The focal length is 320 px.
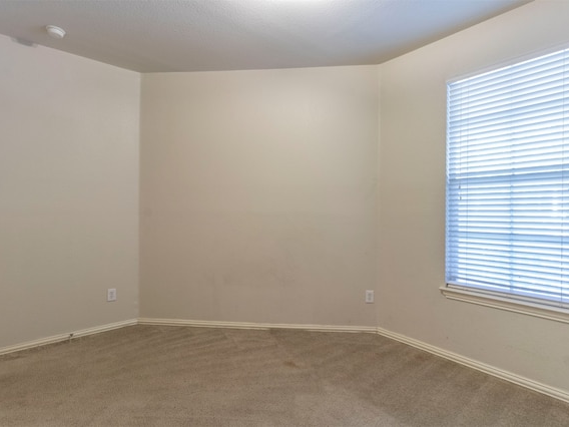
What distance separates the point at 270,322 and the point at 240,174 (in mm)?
1472

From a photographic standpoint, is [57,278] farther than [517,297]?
Yes

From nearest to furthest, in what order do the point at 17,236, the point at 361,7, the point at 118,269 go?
the point at 361,7
the point at 17,236
the point at 118,269

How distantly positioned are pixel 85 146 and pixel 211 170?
114 centimetres

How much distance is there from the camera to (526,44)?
6.99 ft

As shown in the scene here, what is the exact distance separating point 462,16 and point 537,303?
1.98 m

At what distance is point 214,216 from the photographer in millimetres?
3167

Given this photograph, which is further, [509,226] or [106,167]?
[106,167]

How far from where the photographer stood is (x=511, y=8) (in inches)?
85.1

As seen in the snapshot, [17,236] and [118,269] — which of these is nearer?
[17,236]

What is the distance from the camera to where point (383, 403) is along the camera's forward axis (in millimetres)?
1935

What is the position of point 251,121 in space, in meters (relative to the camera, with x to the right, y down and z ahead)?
(-0.32, -0.89, 3.13)

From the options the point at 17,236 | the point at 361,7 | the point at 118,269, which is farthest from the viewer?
the point at 118,269

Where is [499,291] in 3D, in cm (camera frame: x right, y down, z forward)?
(150, 54, 228)

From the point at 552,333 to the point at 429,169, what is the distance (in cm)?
137

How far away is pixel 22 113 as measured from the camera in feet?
8.47

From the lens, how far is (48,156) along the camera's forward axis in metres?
2.71

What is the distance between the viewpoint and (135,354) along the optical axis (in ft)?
8.32

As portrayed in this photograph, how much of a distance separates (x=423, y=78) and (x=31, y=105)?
3.27 metres

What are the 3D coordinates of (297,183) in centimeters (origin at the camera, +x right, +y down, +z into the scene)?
(12, -28, 311)

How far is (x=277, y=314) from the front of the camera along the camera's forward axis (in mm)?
3144

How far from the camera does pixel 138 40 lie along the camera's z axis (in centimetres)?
254

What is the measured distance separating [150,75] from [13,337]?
2600mm
